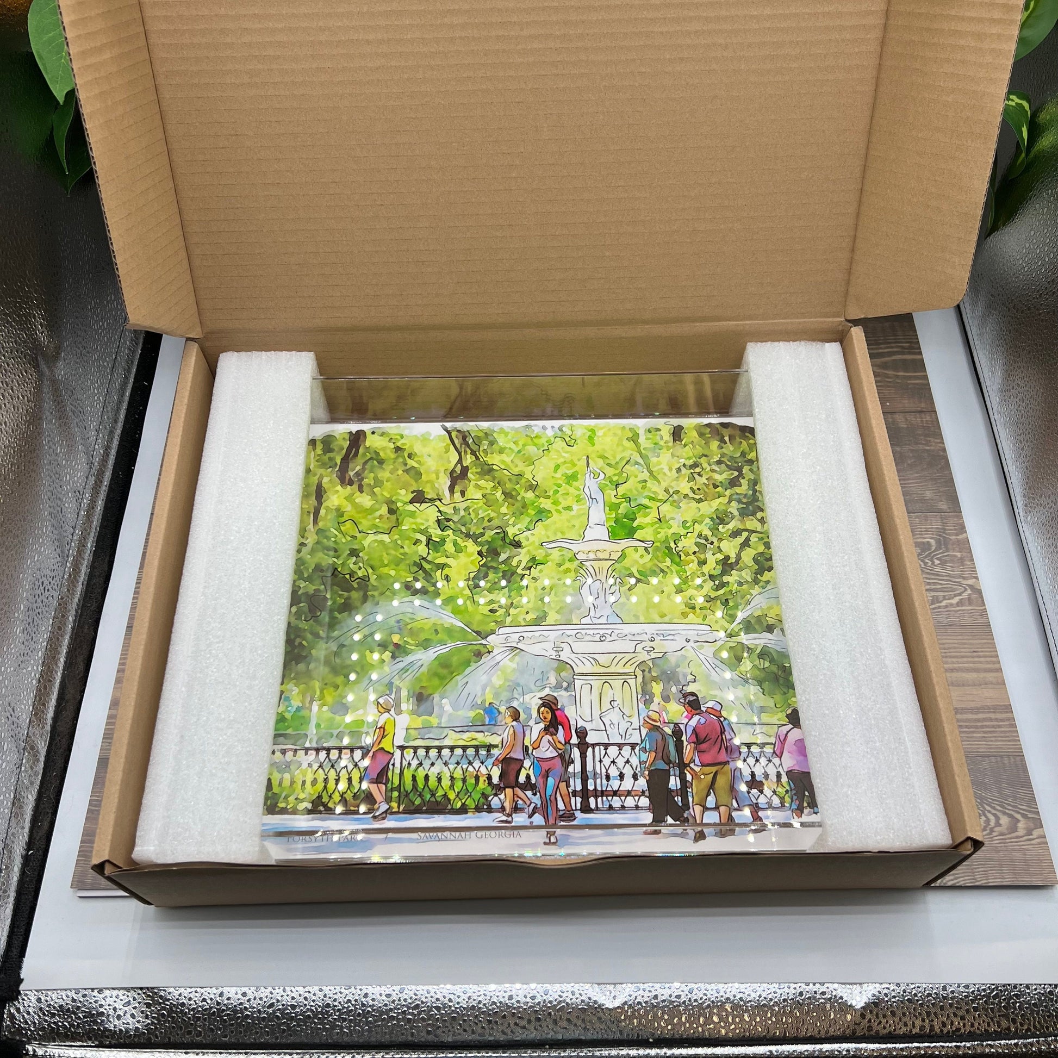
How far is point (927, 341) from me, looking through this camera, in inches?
26.9 inches.
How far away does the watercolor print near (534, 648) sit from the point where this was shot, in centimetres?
56.5 centimetres.
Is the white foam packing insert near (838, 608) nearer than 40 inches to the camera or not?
Yes.
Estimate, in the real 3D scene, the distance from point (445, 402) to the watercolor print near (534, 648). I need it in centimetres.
13.2 centimetres.
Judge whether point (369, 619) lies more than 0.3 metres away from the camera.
Yes.
